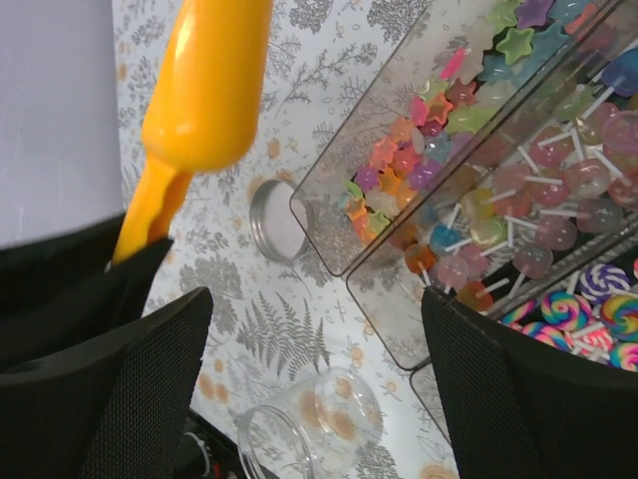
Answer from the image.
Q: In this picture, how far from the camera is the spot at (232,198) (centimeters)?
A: 46.7 cm.
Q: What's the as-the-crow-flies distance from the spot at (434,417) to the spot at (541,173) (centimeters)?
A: Roughly 19.9 cm.
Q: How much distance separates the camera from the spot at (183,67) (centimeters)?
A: Close to 18.7 cm.
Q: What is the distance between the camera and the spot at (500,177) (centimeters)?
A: The camera is 25.6 cm from the spot at (500,177).
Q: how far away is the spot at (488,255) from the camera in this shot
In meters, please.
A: Depth: 0.270 m.
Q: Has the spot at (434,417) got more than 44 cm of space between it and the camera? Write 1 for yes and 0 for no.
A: 0
